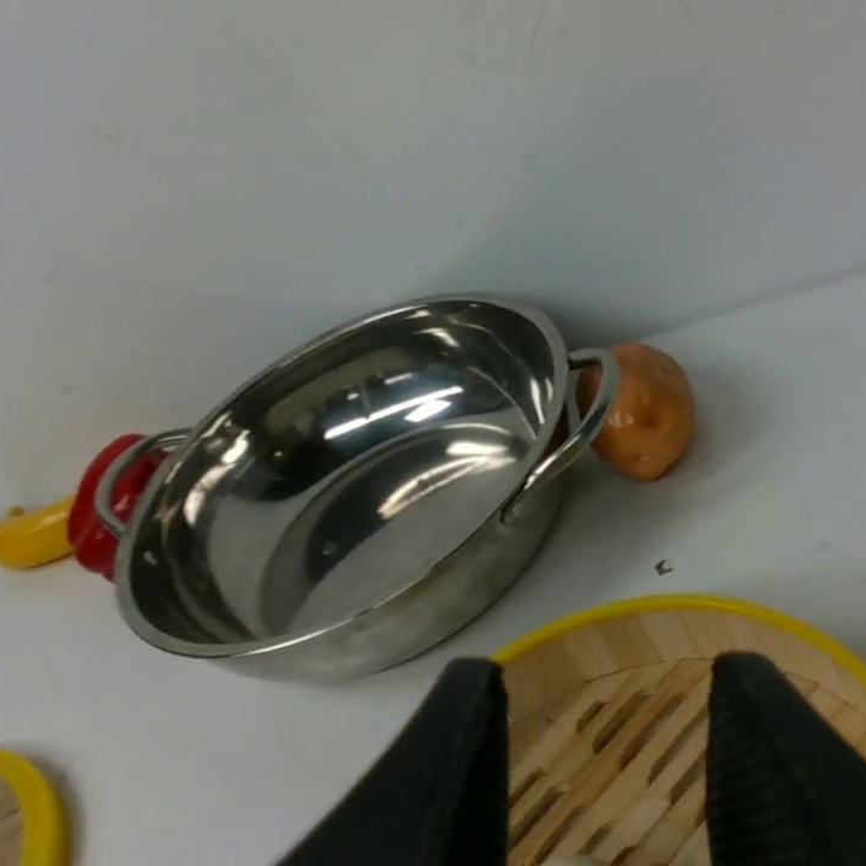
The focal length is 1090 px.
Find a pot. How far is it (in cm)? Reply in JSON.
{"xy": [348, 506], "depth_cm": 71.4}
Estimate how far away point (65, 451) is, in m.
0.886
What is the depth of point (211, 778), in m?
0.530
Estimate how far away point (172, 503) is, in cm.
66.2
